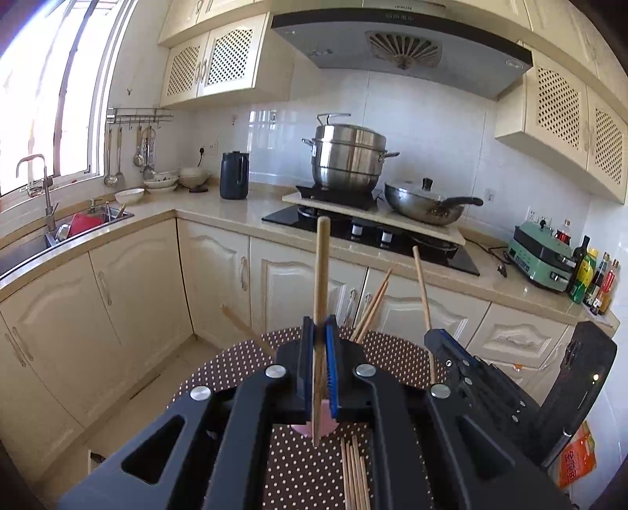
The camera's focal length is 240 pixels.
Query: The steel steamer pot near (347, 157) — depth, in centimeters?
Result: 77.5cm
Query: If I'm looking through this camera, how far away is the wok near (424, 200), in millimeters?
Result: 699mm
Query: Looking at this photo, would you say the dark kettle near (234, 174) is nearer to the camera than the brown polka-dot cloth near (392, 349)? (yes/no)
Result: no
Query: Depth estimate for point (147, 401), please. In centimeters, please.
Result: 78.9cm
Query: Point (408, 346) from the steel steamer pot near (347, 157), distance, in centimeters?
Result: 62.9cm
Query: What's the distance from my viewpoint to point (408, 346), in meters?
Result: 0.475m
